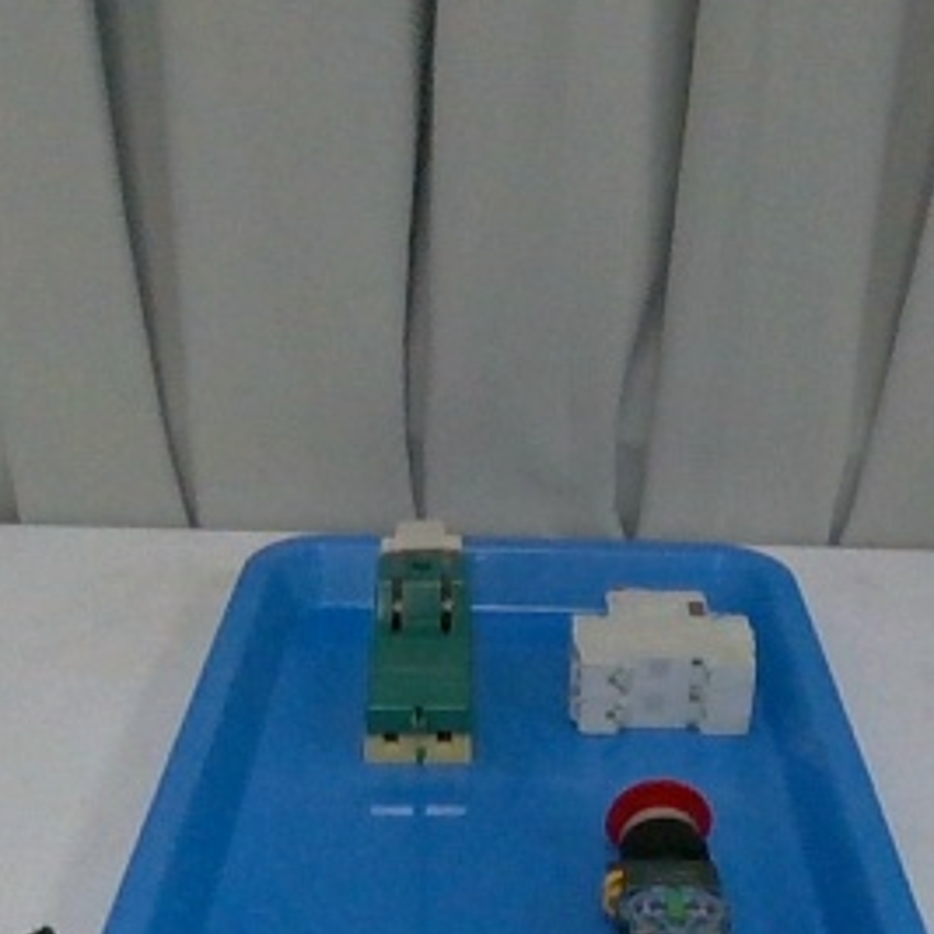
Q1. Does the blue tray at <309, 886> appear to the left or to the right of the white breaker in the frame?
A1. left

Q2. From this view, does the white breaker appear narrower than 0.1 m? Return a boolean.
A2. true

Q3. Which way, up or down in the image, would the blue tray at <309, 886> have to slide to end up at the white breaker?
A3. up

